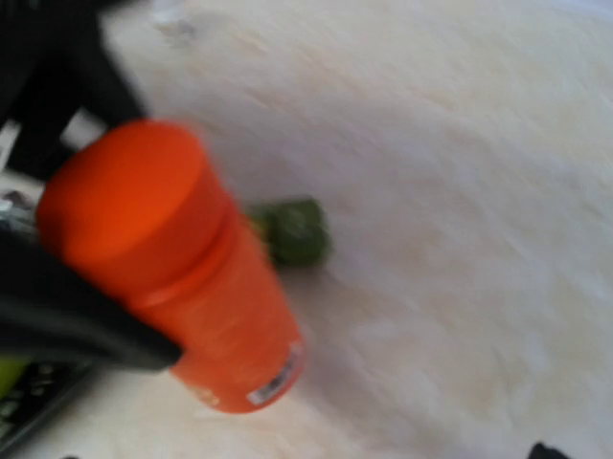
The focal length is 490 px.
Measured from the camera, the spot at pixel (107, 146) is 124 mm away.
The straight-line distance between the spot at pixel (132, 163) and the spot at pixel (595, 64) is 423 mm.
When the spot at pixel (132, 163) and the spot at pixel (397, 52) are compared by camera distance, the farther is the spot at pixel (397, 52).
